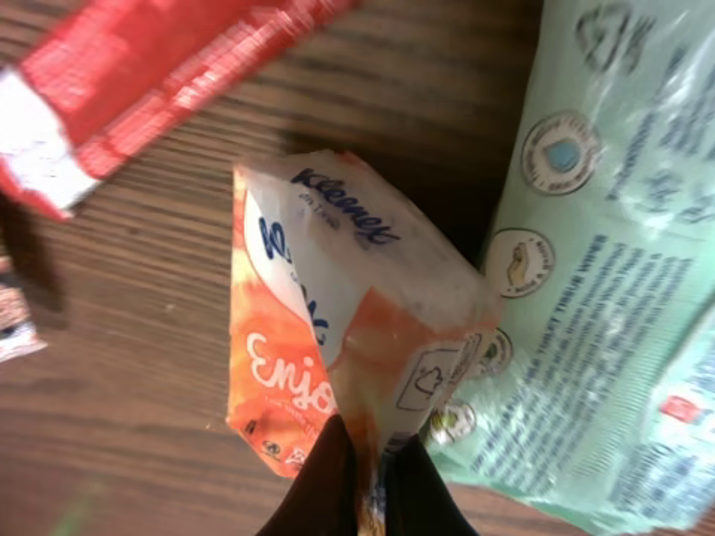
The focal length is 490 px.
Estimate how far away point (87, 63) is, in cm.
10.0
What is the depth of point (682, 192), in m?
0.073
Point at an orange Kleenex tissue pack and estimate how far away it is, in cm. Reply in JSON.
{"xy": [367, 311], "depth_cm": 7.0}
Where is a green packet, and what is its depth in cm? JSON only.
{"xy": [687, 136], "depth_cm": 6.9}
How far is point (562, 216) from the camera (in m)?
0.076
